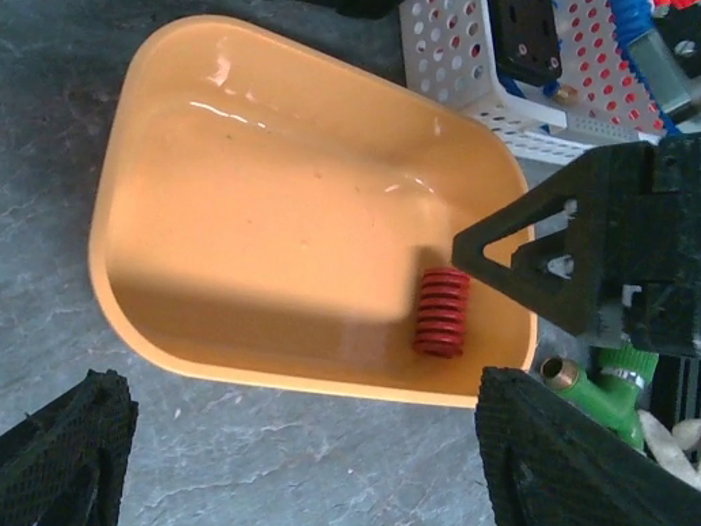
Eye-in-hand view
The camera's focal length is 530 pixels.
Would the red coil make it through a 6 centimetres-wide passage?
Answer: Yes
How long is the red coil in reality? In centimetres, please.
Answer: 5.4 centimetres
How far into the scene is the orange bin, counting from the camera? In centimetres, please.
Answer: 31.9 centimetres
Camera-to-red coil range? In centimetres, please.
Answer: 32.6 centimetres
